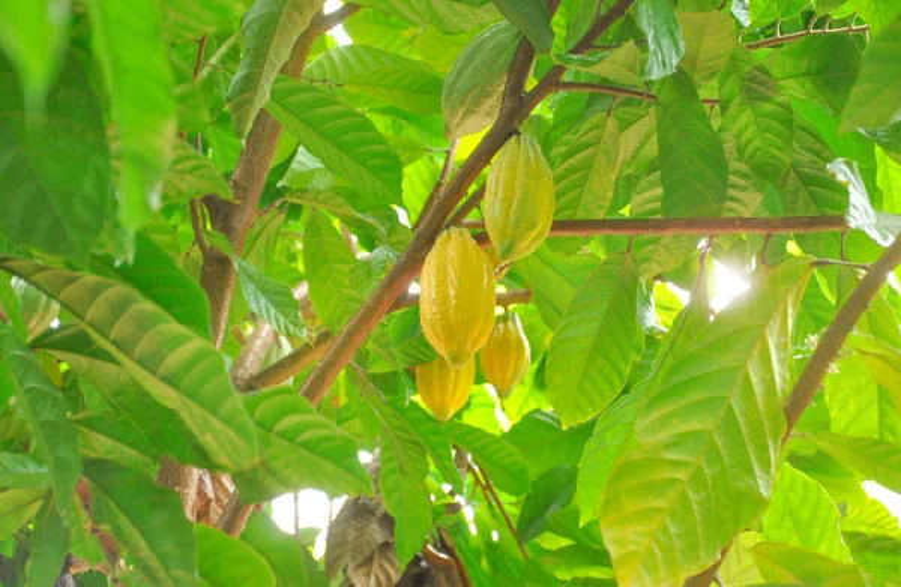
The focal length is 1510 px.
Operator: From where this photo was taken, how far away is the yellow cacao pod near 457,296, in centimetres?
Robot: The range from the camera to the yellow cacao pod near 457,296 is 172.6 centimetres.
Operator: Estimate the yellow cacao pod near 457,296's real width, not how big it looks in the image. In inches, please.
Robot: The yellow cacao pod near 457,296 is roughly 3.3 inches across.
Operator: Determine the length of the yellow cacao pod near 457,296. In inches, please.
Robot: The estimate for the length of the yellow cacao pod near 457,296 is 6.3 inches.
